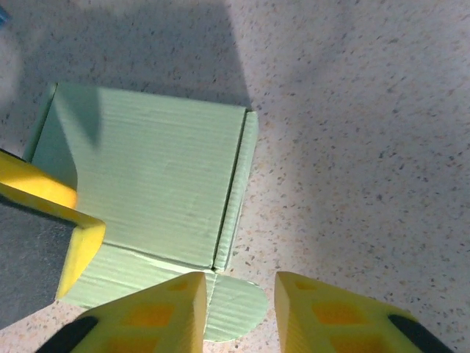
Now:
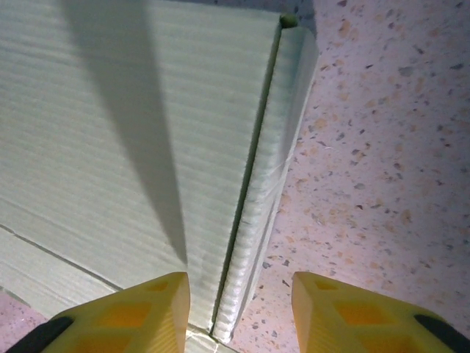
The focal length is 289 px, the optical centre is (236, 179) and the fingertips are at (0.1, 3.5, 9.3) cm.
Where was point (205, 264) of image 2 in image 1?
[209, 222]
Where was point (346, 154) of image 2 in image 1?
[275, 179]
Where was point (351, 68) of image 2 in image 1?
[272, 140]
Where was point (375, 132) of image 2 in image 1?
[287, 168]
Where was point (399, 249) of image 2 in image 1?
[308, 228]
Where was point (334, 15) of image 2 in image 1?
[262, 118]
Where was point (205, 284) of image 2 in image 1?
[210, 234]
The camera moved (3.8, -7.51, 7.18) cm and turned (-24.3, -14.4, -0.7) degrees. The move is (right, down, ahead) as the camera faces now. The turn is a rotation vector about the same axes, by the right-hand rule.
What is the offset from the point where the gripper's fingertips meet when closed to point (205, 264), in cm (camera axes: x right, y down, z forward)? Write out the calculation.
Match in image 1: (209, 222)
Lens distortion: small
Corrected for the turn = (209, 222) rotated by (24.3, 14.4, 0.7) degrees = (284, 96)
Shift in y = 96 - 264 = -168 px
Pixels from centre = 96 - 179 = -83 px
Depth = (focal length * move down - pixels from centre * move ahead) / shift = (289 * (-7.51) - (-83) * 7.18) / (-168) = (-2170.39 - (-595.94)) / (-168) = -1574.45 / (-168) = 9.4 cm
Right of the camera = (x - centre x) * depth / focal length = (205 - 236) * 9.4 / 289 = -1.0 cm
Down from the camera = (y - centre y) * depth / focal length = (264 - 179) * 9.4 / 289 = 2.8 cm
From the fingertips = (right, down, depth) - fingertips = (-1.0, 2.8, 9.4) - (0.1, 3.5, 9.3) = (-1.1, -0.7, 0.1) cm
If I closed now, would that point be between the fingertips? yes
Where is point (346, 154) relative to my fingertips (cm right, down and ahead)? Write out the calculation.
Match in image 1: (275, 179)
Lens distortion: small
Corrected for the turn = (275, 179) rotated by (24.3, 14.4, 0.7) degrees = (364, 44)
Shift in y = 44 - 154 = -110 px
Pixels from centre = 44 - 179 = -135 px
Depth = (focal length * move down - pixels from centre * move ahead) / shift = (289 * (-7.51) - (-135) * 7.18) / (-110) = (-2170.39 - (-969.3)) / (-110) = -1201.09 / (-110) = 10.9 cm
Right of the camera = (x - centre x) * depth / focal length = (346 - 236) * 10.9 / 289 = 4.1 cm
Down from the camera = (y - centre y) * depth / focal length = (154 - 179) * 10.9 / 289 = -0.9 cm
From the fingertips = (right, down, depth) - fingertips = (4.1, -0.9, 10.9) - (0.1, 3.5, 9.3) = (4.0, -4.4, 1.6) cm
If I closed now, would that point be between the fingertips? no
